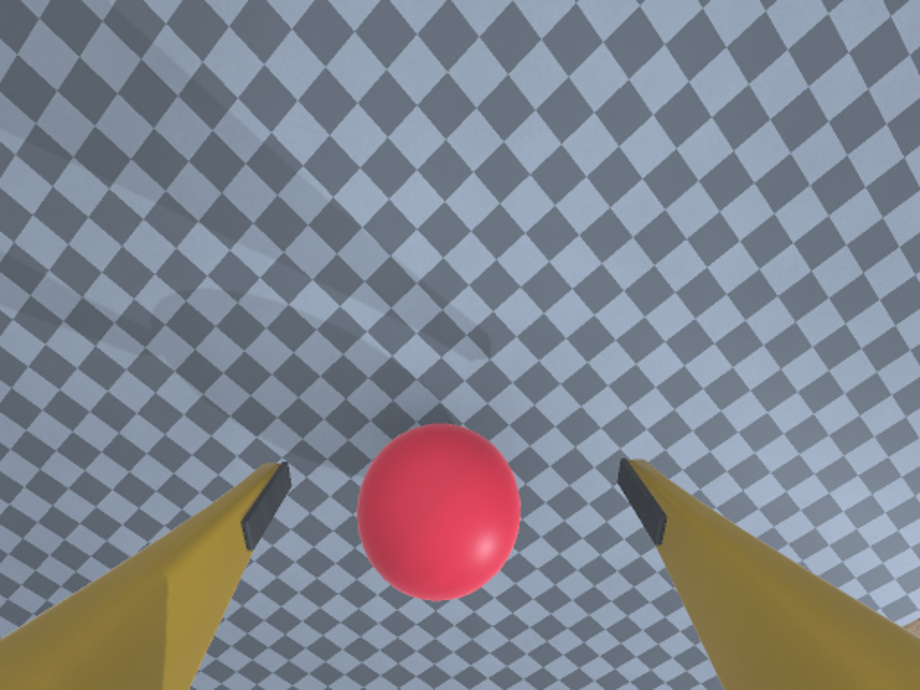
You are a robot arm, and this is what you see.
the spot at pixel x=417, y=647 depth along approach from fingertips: 2.4cm
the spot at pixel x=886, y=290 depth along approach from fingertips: 2.3cm
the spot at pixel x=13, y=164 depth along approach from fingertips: 2.7cm
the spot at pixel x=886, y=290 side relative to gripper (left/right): right
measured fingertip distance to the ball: 1.5cm
